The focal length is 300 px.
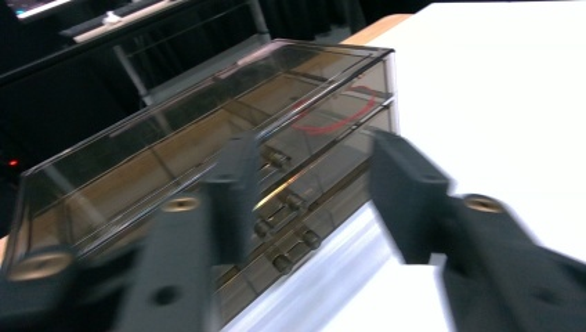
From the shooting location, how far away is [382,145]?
0.10m

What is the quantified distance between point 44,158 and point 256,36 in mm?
1307

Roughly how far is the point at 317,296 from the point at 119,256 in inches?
5.79

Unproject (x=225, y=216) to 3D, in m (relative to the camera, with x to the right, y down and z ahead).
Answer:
(-0.018, 0.014, 0.082)

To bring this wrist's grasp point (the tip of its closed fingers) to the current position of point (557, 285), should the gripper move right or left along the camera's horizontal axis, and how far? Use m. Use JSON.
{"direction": "right", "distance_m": 0.037}

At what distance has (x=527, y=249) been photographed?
0.197 ft

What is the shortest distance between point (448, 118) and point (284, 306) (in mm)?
231

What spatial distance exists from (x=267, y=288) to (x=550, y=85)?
0.32 m

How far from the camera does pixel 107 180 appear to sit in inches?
8.27

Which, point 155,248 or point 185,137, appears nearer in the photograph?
point 155,248

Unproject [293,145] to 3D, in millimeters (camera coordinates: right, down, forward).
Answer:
(0, -12, 174)

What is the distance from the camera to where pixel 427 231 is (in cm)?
8.1

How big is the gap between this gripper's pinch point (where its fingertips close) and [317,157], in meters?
0.08

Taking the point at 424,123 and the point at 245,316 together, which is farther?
the point at 424,123

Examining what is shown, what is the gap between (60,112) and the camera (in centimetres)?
146.0

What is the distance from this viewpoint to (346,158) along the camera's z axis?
204 mm

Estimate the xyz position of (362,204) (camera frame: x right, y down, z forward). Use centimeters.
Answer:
(5.5, 3.0, 23.5)

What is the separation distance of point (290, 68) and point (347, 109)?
92 mm

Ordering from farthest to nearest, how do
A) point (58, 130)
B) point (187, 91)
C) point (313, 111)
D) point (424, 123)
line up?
point (58, 130) → point (424, 123) → point (187, 91) → point (313, 111)

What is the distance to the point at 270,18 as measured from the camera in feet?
5.79

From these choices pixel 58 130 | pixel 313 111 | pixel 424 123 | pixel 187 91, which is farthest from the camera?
pixel 58 130

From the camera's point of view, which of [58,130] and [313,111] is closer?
[313,111]

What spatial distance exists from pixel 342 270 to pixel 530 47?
0.36 m

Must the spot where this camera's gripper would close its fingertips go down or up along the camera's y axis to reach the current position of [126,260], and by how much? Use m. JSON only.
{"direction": "down", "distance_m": 0.020}

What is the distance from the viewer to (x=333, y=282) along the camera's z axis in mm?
195

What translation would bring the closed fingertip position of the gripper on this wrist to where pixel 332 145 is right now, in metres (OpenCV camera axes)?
(0.015, -0.015, 0.081)

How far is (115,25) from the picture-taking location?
100.4 centimetres
